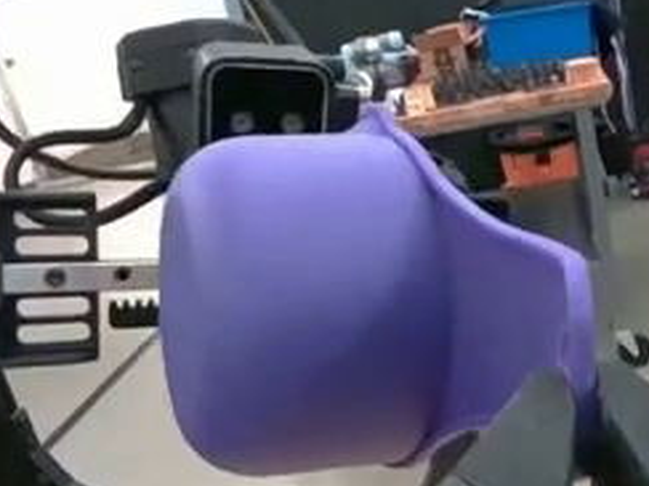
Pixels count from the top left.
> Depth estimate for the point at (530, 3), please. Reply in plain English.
The point at (530, 3) has a depth from the camera of 10.5 ft.
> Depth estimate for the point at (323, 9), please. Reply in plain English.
The point at (323, 9) has a depth from the camera of 16.1 ft.
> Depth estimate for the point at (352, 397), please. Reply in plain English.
The point at (352, 397) has a depth from the camera of 0.4 ft.
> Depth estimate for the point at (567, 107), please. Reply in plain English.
The point at (567, 107) has a depth from the camera of 8.4 ft.
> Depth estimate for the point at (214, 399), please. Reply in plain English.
The point at (214, 399) has a depth from the camera of 0.4 ft.
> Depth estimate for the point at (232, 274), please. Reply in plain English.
The point at (232, 274) has a depth from the camera of 0.4 ft.
